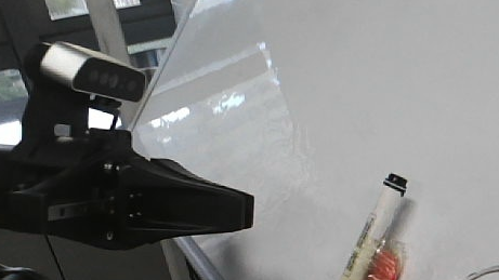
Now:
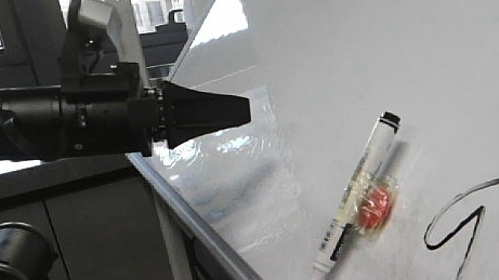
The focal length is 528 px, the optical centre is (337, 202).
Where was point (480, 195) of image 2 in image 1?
[496, 278]
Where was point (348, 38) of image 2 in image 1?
[346, 65]
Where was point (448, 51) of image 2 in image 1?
[457, 101]
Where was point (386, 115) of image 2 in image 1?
[392, 177]
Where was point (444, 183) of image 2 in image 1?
[456, 257]
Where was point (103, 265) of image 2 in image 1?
[98, 268]
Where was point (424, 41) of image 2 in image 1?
[430, 85]
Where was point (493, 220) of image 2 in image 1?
out of view
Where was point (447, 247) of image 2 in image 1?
out of view
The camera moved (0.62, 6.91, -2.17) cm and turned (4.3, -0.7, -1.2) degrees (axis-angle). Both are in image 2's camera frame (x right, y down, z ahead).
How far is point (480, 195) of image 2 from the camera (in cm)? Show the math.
Same point in image 1: (496, 278)
Lens distortion: small
Corrected for the turn = (496, 278) rotated by (-4.3, 0.7, 1.2) degrees = (503, 323)
Disparity in y = 323 - 195 = 128 px
Pixels from centre = 323 - 202 = 121 px
Depth = (focal length * move down - pixels from centre * move ahead) / disparity = (528 * 6.91 - 121 * (-2.17)) / 128 = (3648.48 - (-262.57)) / 128 = 3911.05 / 128 = 30.6 cm
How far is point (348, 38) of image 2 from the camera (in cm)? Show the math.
Same point in image 1: (346, 65)
Lens distortion: small
Corrected for the turn = (346, 65) rotated by (-4.3, 0.7, 1.2) degrees = (355, 107)
Disparity in y = 107 - 38 = 69 px
Pixels from centre = 107 - 202 = -95 px
Depth = (focal length * move down - pixels from centre * move ahead) / disparity = (528 * 6.91 - (-95) * (-2.17)) / 69 = (3648.48 - 206.15) / 69 = 3442.33 / 69 = 49.9 cm
